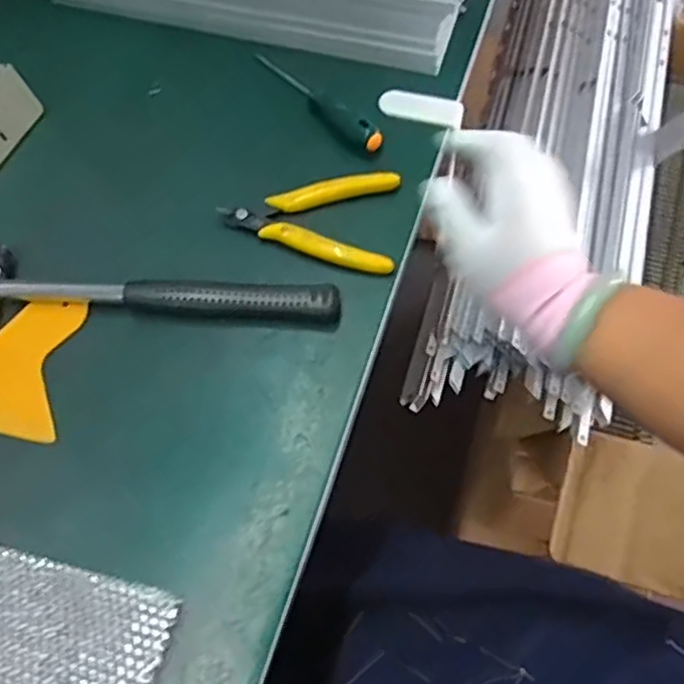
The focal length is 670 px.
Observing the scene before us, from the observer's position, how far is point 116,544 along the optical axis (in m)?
0.357

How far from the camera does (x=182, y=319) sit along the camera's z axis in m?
0.416

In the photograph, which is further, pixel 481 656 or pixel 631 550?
pixel 631 550

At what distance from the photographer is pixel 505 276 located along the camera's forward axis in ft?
1.333

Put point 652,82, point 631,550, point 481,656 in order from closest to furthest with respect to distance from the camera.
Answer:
1. point 481,656
2. point 631,550
3. point 652,82

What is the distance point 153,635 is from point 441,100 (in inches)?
16.00

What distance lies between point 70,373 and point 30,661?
159 mm

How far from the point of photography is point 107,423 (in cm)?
39.4

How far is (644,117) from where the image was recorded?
0.672 metres

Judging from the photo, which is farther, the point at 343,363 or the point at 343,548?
the point at 343,548

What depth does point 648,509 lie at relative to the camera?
0.563m

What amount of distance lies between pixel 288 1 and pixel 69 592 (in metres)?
0.434

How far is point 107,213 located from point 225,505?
230 mm

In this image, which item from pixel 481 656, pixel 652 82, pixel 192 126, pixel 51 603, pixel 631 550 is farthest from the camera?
pixel 652 82

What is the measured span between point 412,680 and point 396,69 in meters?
0.437

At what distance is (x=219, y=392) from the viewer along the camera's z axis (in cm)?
40.3

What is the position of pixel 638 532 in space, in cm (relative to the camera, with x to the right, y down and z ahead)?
(24.9, 16.0, 56.5)

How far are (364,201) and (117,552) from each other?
27.9cm

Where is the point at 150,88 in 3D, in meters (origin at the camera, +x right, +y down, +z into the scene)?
(-0.149, -0.198, 0.526)

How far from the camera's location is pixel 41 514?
1.195 feet

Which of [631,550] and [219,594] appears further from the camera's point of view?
[631,550]

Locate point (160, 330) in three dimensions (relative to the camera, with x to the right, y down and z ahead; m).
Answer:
(-0.112, -0.007, 0.415)

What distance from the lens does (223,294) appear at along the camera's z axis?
41.7 cm
